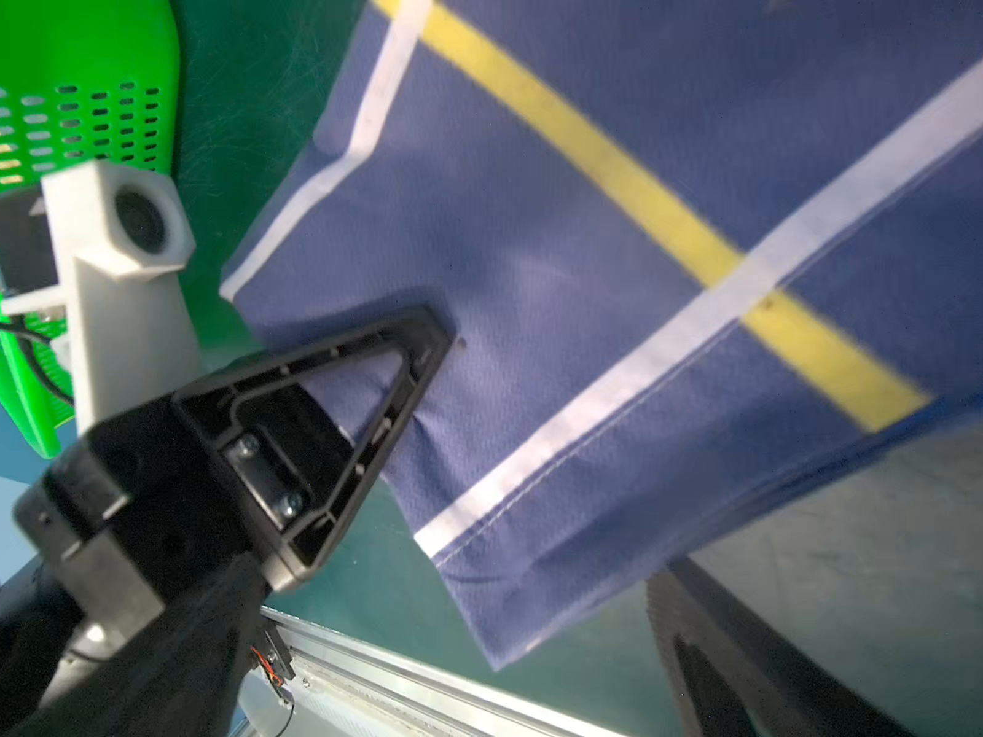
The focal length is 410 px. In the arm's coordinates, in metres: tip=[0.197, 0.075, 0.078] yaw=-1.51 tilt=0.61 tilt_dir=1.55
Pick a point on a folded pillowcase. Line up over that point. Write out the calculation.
Folded pillowcase: at (619, 242)
Going straight down, the gripper lands at: (561, 431)
Gap right in the image: about 0.011 m
Gap up in the image: about 0.065 m
Image right, in the arm's axes = (cos(yaw), sin(yaw)) = (cos(-1.51), sin(-1.51)) = (0.061, -0.998)
Image up, in the arm's axes = (-sin(yaw), cos(yaw)) = (0.998, 0.061)
Move = gap right * image right + gap up * image up = 0.011 * (0.061, -0.998) + 0.065 * (0.998, 0.061) = (0.066, -0.007) m
Goal = tip + move = (0.197, 0.075) + (0.066, -0.007) = (0.263, 0.068) m
Length of the move = sqrt(0.066^2 + (-0.007)^2) = 0.066 m
Lined up before moving (within 0.02 m)? 0.066 >= 0.02, so no
